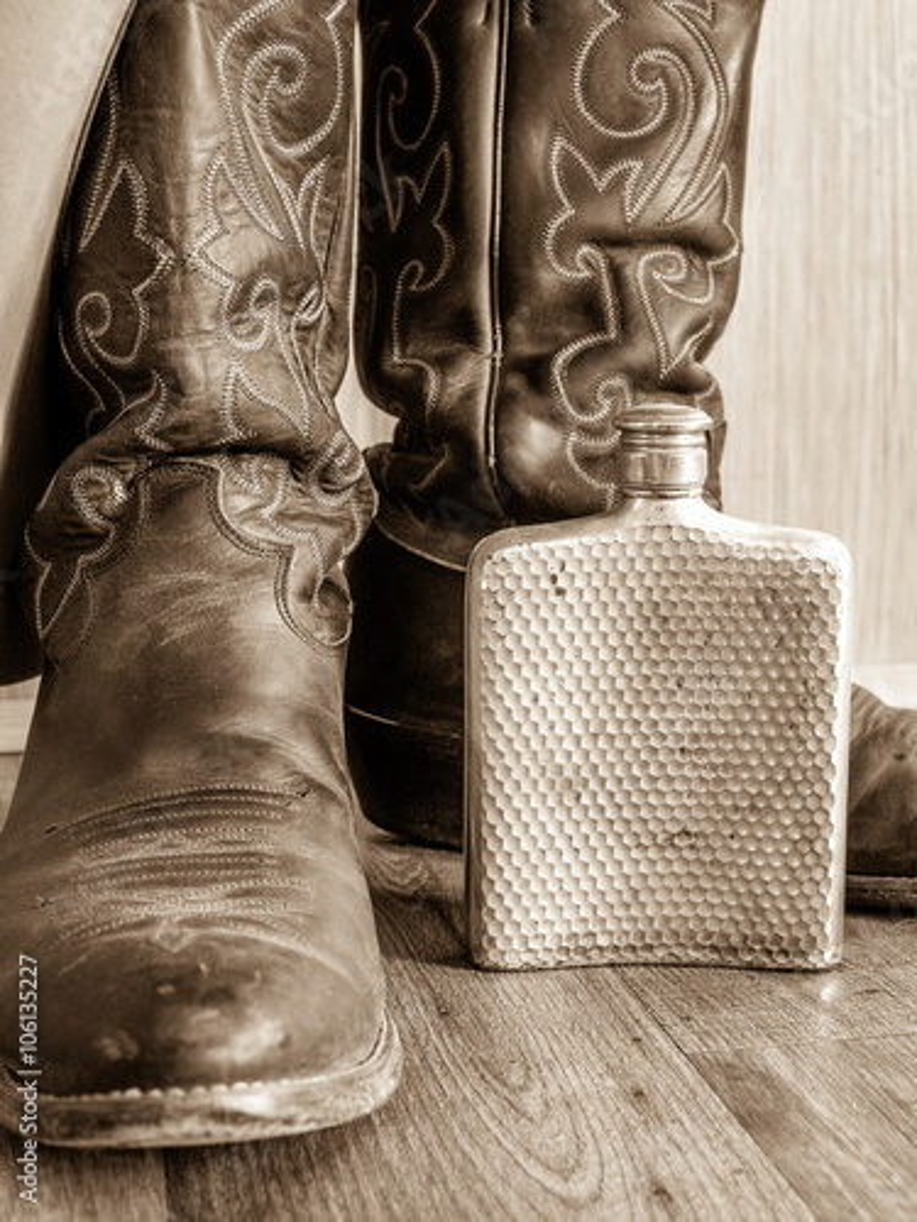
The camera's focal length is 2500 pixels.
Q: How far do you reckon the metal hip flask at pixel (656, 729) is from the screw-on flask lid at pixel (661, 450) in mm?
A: 79
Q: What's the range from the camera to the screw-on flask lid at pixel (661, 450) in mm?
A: 688
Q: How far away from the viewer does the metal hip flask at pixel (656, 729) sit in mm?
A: 702
